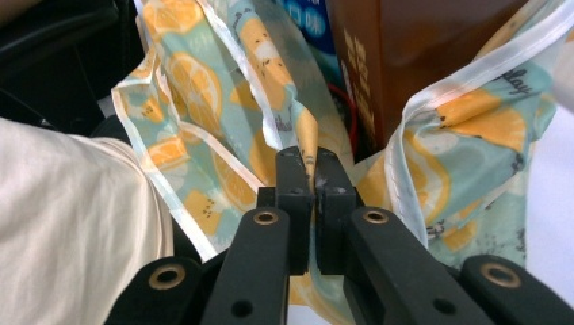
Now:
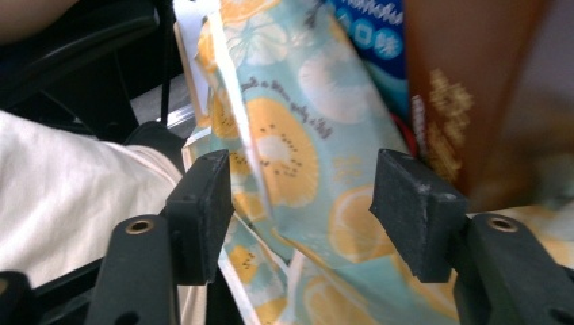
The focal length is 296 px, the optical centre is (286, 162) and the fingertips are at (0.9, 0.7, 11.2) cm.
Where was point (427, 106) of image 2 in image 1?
[348, 68]
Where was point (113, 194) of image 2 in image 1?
[74, 179]
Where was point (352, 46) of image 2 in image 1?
[298, 29]
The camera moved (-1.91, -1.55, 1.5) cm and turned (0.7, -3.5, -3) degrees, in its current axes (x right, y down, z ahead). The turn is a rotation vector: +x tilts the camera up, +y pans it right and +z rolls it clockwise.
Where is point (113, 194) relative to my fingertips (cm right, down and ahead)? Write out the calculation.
Match in image 1: (74, 179)
Lens distortion: small
With the camera's turn undone = (74, 179) rotated by (-0.7, 3.5, 3) degrees = (99, 172)
Disparity in y = 172 - 194 = -22 px
Pixels from centre = 172 - 162 = 10 px
Depth = (focal length * move down - pixels from centre * move ahead) / disparity = (296 * (-1.55) - 10 * 1.5) / (-22) = (-458.8 - 15) / (-22) = -473.8 / (-22) = 21.5 cm
Right of the camera: about -12.7 cm
Down from the camera: about 2.4 cm
Offset = (right, down, depth) - fingertips = (-12.7, 2.4, 21.5) - (0.9, 0.7, 11.2) = (-13.6, 1.7, 10.3) cm
Between the fingers? no
